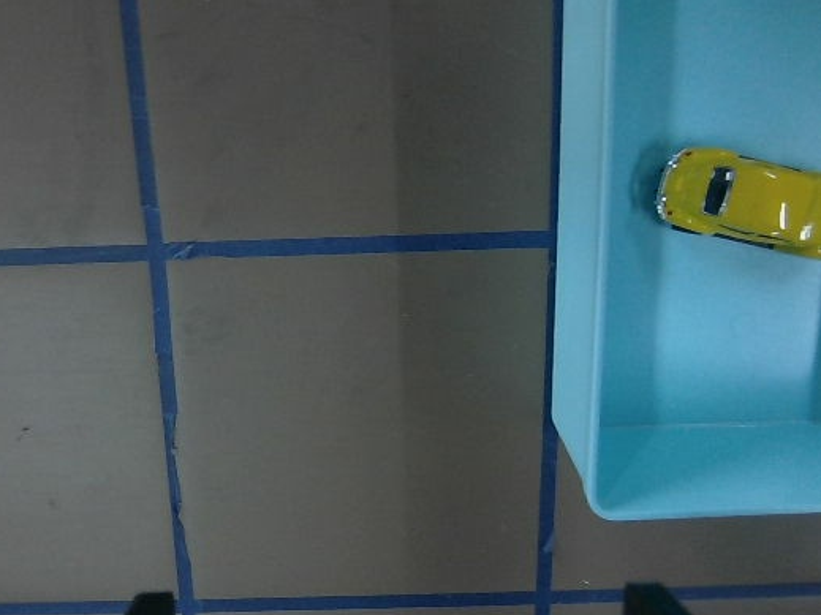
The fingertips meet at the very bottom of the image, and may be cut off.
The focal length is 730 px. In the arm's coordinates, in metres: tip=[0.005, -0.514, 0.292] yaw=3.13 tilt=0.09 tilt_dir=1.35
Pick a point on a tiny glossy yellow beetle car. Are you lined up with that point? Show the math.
Tiny glossy yellow beetle car: pixel (718, 192)
Going straight down, the gripper lands at: (370, 345)
Gap right in the image ≈ 0.188 m
Gap up in the image ≈ 0.089 m
Image right, in the arm's axes = (cos(yaw), sin(yaw)) = (cos(3.13), sin(3.13)) = (-1.000, 0.012)
Image up, in the arm's axes = (-sin(yaw), cos(yaw)) = (-0.012, -1.000)
Move = gap right * image right + gap up * image up = 0.188 * (-1.000, 0.012) + 0.089 * (-0.012, -1.000) = (-0.189, -0.087) m
New position = tip + move = (0.005, -0.514) + (-0.189, -0.087) = (-0.184, -0.601) m
Length of the move = sqrt((-0.189)^2 + (-0.087)^2) = 0.208 m
Lined up (within 0.02 m)? 0.208 >= 0.02, so no
